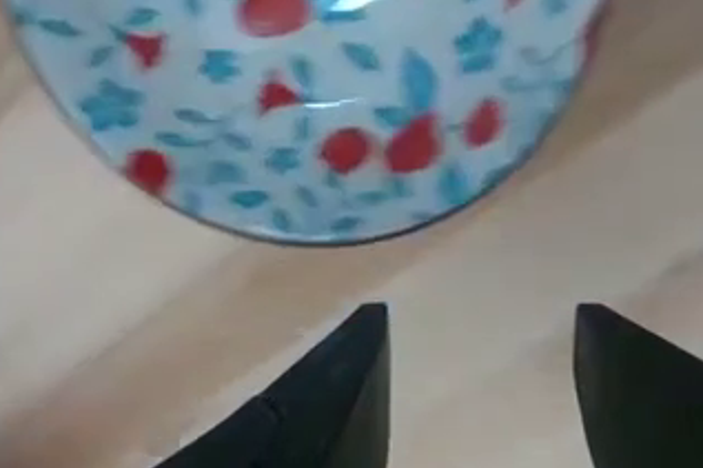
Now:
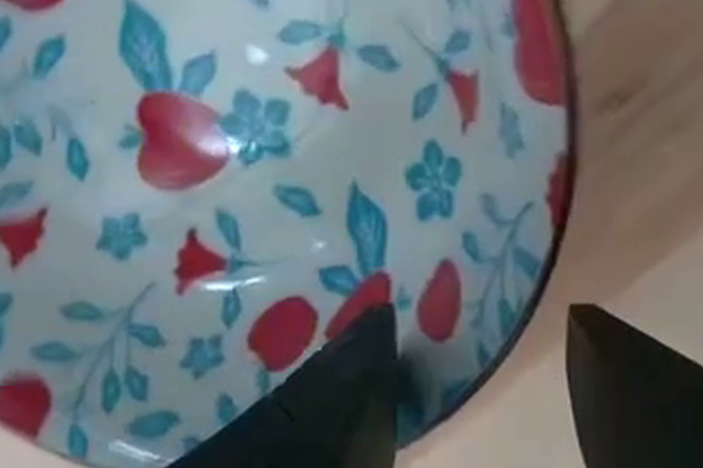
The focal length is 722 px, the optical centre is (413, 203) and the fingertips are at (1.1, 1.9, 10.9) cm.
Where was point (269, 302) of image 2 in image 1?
[334, 128]
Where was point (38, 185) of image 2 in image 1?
[162, 14]
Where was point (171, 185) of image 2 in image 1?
[260, 32]
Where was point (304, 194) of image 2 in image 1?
[367, 52]
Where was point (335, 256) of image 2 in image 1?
[390, 99]
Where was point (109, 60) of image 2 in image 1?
out of view
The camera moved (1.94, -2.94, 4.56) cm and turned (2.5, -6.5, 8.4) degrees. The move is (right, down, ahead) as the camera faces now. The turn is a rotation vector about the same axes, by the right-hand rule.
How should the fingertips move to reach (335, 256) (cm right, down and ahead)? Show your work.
Same point in image 1: (390, 99)
Lens distortion: small
With the camera's turn undone = (390, 99) rotated by (-2.5, 6.5, -8.4) degrees = (459, 129)
Parallax in y = 129 - 256 = -127 px
Pixels from centre = 129 - 203 = -74 px
Depth = (focal length · move down - pixels from centre · move ahead) / parallax = (722 · (-2.94) - (-74) · 4.56) / (-127) = (-2122.68 - (-337.44)) / (-127) = -1785.24 / (-127) = 14.1 cm
Right of the camera = (x - centre x) · depth / focal length = (335 - 413) · 14.1 / 722 = -1.5 cm
Down from the camera = (y - centre y) · depth / focal length = (256 - 203) · 14.1 / 722 = 1.0 cm
Offset = (right, down, depth) - fingertips = (-1.5, 1.0, 14.1) - (1.1, 1.9, 10.9) = (-2.6, -0.9, 3.2) cm
If I closed now, would that point be between the fingertips? no
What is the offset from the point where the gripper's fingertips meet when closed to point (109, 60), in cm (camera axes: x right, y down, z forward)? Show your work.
Same point in image 1: out of view, so can't triangulate
Depth ≈ 13.5 cm
Right of the camera = (x - centre x) · depth / focal length = (109 - 413) · 13.5 / 722 = -5.7 cm
Down from the camera = (y - centre y) · depth / focal length = (60 - 203) · 13.5 / 722 = -2.7 cm
Offset = (right, down, depth) - fingertips = (-5.7, -2.7, 13.5) - (1.1, 1.9, 10.9) = (-6.8, -4.6, 2.6) cm
If I closed now, would that point be between the fingertips? no
